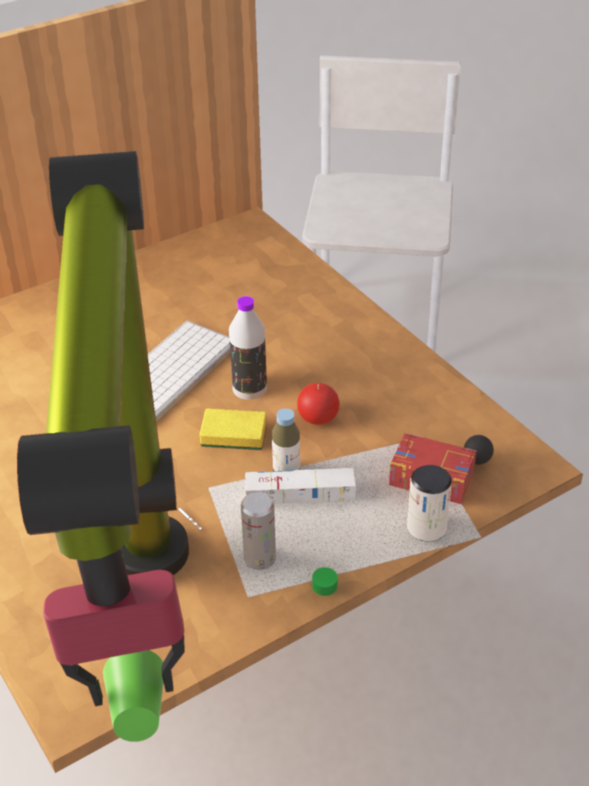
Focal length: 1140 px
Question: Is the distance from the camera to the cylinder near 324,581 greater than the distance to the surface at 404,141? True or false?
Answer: False

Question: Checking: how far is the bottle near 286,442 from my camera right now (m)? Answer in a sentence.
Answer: The photo places the bottle near 286,442 at a depth of 1.94 metres.

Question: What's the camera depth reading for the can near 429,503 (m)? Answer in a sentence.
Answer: The distance between the camera and the can near 429,503 comes out to 1.83 metres.

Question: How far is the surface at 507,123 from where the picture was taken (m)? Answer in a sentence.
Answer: From the lens, the surface at 507,123 is about 4.86 metres away.

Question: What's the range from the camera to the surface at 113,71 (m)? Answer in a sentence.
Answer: The distance between the camera and the surface at 113,71 comes out to 2.28 metres.

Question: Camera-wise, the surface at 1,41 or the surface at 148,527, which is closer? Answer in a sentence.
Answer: Weighing the surface at 1,41 against the surface at 148,527 for camera distance, the nearer is the surface at 148,527.

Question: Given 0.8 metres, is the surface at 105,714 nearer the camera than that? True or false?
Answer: False

